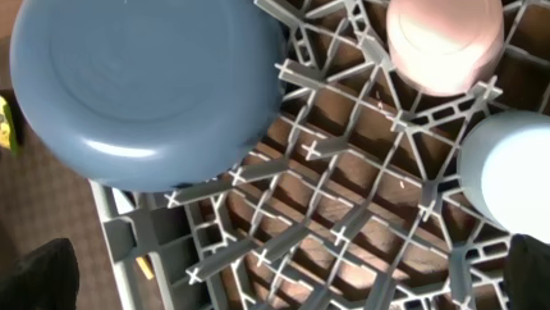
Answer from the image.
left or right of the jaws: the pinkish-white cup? right
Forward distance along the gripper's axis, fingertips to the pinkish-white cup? about 14.2 centimetres
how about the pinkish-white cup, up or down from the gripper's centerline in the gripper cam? up
